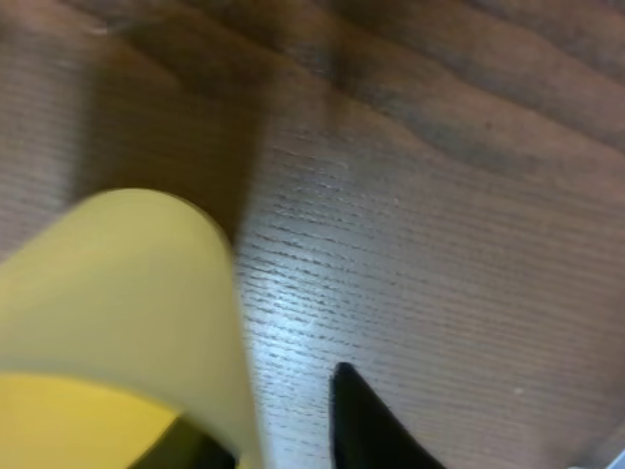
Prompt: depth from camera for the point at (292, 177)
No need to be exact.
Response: That's 13cm.

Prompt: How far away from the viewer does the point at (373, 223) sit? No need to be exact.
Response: Its depth is about 14cm.

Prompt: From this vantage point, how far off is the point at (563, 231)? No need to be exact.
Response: Its depth is about 14cm.

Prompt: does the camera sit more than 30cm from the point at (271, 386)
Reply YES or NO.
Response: NO

